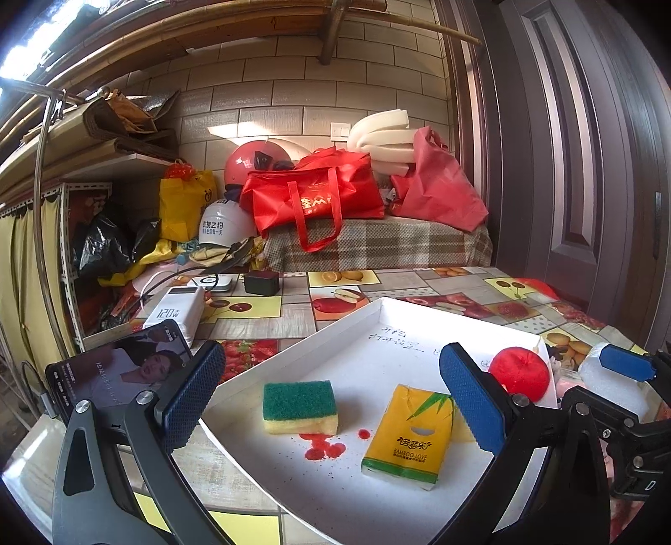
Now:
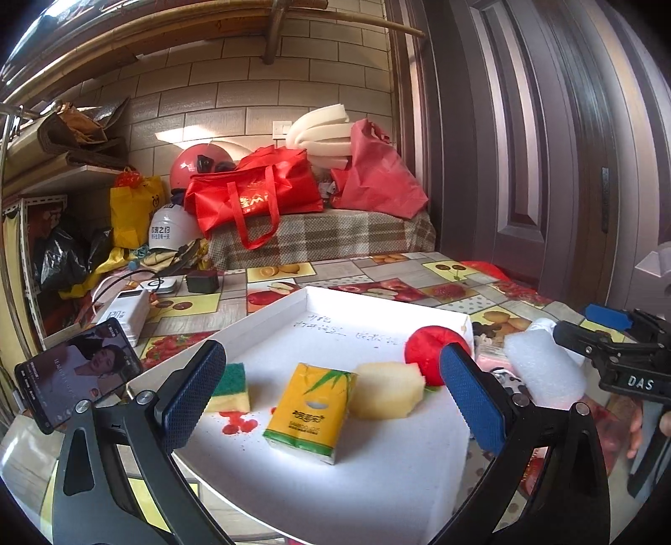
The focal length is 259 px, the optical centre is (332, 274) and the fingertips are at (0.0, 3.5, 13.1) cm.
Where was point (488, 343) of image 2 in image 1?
[558, 365]
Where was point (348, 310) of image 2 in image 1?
[427, 325]
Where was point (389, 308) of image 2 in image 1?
[468, 326]
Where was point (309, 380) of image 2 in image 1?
[412, 403]
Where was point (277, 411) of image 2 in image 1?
[375, 436]
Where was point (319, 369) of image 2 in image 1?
[421, 392]
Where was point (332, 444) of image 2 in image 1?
[437, 471]
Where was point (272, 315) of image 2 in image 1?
[349, 326]
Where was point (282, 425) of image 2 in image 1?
[385, 453]
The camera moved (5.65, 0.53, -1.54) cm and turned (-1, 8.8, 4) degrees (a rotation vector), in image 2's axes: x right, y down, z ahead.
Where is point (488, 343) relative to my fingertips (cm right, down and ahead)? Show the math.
Same point in image 1: (558, 365)
Lens distortion: too large to triangulate
Depth by eye ≈ 26.8 cm
Right of the camera ≈ 19.2 cm
Down from the camera ≈ 8.4 cm
Offset = (right, down, depth) - fingertips = (19.2, 8.4, 26.8) - (0.0, 3.5, 13.1) = (19.2, 4.9, 13.7) cm
Would closing now pinch that exact spot? no
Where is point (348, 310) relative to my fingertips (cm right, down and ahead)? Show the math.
Same point in image 1: (427, 325)
Lens distortion: too large to triangulate
Depth by eye ≈ 37.7 cm
Right of the camera = (x - centre x) * depth / focal length = (348 - 332) * 37.7 / 259 = 2.3 cm
Down from the camera = (y - centre y) * depth / focal length = (310 - 274) * 37.7 / 259 = 5.2 cm
Offset = (right, down, depth) - fingertips = (2.3, 5.2, 37.7) - (0.0, 3.5, 13.1) = (2.3, 1.7, 24.6) cm
Would closing now pinch that exact spot? no
